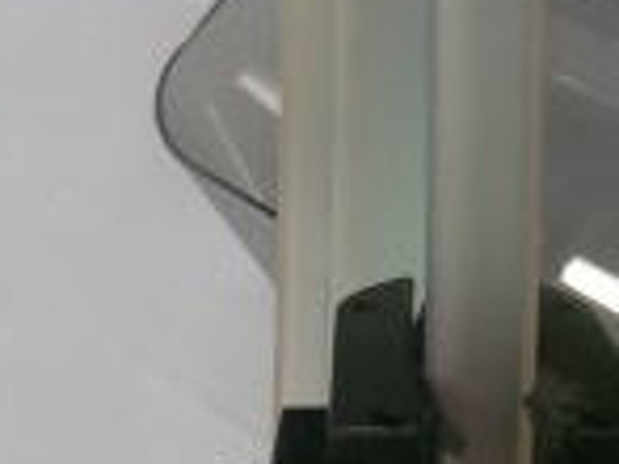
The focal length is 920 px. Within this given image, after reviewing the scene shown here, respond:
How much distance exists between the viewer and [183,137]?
212 mm

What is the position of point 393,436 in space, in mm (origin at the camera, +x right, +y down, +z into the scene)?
(7, 17, 75)

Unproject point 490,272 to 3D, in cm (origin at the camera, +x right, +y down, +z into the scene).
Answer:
(1.6, 0.4, 7.9)

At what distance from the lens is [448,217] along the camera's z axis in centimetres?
7.9

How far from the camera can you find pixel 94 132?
0.34 m

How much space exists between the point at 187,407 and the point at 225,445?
0.02m

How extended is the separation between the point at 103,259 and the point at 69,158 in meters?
0.04

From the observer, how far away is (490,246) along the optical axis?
79 millimetres

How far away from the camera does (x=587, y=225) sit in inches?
11.19

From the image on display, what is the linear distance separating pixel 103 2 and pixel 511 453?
317 mm

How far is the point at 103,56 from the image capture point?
1.155 feet

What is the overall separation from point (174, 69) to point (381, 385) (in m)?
0.15

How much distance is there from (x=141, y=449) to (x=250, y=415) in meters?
0.04

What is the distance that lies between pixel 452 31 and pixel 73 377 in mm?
248

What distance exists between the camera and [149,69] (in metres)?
0.34

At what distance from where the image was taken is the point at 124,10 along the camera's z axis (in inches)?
14.13

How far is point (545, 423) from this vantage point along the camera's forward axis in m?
0.08

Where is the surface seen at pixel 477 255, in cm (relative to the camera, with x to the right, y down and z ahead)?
(1.5, 0.2, 7.9)
